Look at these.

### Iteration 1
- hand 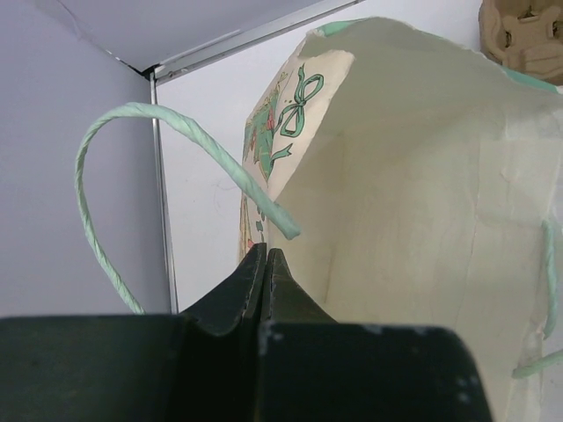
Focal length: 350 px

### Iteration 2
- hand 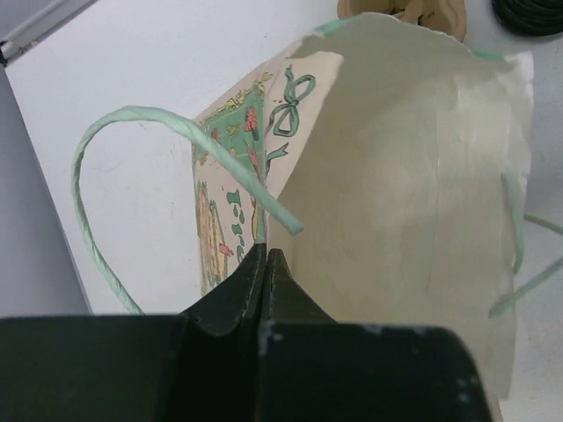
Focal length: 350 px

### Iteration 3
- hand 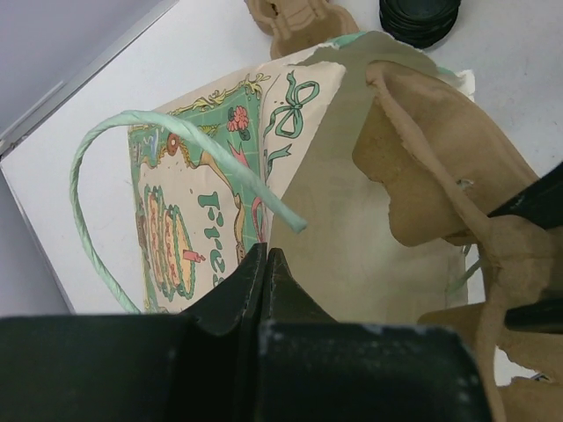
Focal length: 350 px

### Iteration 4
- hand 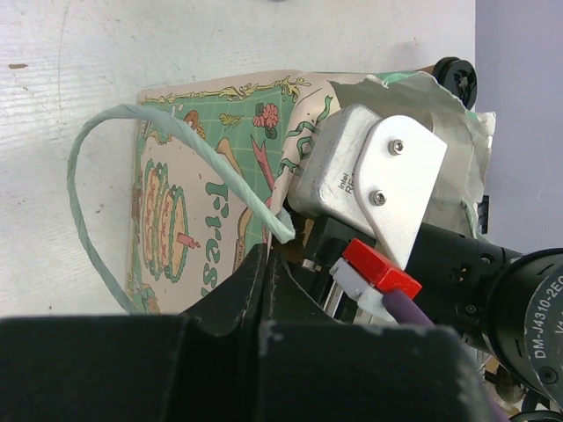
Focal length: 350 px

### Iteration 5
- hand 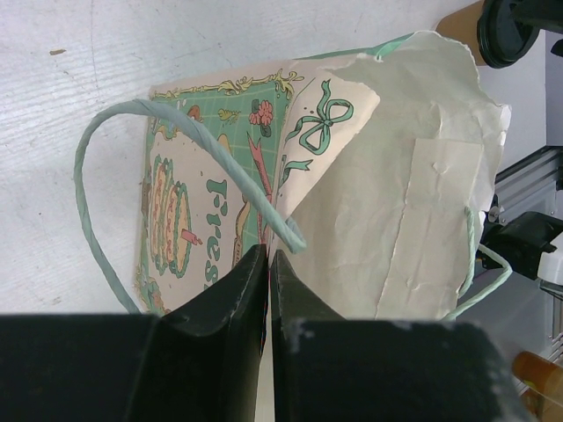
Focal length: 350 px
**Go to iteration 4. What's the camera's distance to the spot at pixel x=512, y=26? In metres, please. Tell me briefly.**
Around 0.618 metres.

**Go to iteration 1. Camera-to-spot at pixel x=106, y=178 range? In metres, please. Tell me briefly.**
Close to 0.545 metres.

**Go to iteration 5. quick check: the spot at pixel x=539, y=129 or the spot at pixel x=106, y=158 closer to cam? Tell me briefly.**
The spot at pixel x=106, y=158, it seems.

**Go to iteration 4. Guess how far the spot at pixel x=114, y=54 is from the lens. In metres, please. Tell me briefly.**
The spot at pixel x=114, y=54 sits about 0.309 metres away.

